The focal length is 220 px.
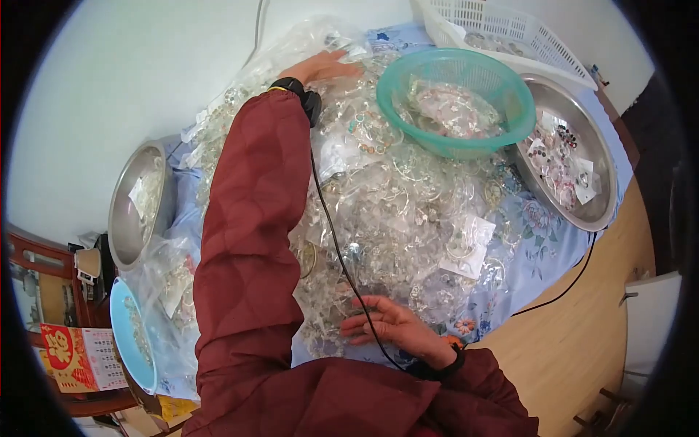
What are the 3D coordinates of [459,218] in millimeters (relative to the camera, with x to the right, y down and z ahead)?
(171, 1, 314)

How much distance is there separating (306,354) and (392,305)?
18.8cm

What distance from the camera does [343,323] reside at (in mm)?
311

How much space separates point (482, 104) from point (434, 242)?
0.253 metres

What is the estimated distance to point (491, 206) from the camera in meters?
0.316

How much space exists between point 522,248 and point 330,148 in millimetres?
374

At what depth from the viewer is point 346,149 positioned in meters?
0.292

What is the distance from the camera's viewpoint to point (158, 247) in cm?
34.1

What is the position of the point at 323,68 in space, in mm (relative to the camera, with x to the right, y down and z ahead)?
(-39, -238, 298)

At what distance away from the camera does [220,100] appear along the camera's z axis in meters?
0.507

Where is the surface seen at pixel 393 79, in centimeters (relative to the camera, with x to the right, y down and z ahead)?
(7.4, -22.2, 30.7)

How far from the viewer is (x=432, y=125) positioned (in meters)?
0.320

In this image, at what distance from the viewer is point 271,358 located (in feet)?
0.485

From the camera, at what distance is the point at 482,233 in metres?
0.312

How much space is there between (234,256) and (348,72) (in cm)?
34.7

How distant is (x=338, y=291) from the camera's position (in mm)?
331

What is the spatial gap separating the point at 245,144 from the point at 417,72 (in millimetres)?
316

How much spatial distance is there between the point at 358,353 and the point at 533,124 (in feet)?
1.411
